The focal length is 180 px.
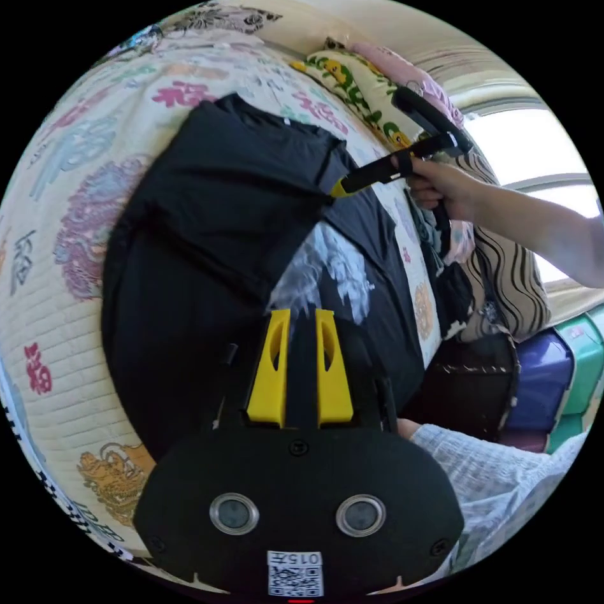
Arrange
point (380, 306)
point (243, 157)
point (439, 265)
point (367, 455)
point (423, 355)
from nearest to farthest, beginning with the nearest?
point (367, 455)
point (243, 157)
point (380, 306)
point (423, 355)
point (439, 265)

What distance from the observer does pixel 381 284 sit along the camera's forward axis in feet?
1.040

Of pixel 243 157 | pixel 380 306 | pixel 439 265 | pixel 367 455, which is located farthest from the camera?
pixel 439 265

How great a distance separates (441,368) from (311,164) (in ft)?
2.907

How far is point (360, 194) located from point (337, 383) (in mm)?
372

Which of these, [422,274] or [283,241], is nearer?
[283,241]

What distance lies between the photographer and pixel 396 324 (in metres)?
0.323

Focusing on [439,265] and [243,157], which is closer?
[243,157]

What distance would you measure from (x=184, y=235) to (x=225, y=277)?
0.186ft

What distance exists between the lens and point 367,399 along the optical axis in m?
0.064

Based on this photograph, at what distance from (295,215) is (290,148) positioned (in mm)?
145

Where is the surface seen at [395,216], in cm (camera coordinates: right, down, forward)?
(26.7, -24.7, 44.2)

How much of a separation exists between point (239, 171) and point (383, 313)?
1.017ft

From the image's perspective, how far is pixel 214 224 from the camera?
159 mm

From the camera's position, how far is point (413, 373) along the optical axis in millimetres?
358

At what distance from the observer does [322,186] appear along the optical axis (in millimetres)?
250

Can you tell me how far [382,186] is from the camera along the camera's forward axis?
44.6 cm

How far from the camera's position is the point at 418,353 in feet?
1.265

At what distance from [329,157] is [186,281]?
339 millimetres

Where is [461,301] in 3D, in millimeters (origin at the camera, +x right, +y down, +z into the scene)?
(669, -7, 574)

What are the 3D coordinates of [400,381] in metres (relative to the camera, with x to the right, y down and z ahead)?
(0.203, 0.162, 0.315)

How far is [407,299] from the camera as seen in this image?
38.0 centimetres

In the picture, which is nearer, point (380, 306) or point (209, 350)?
point (209, 350)
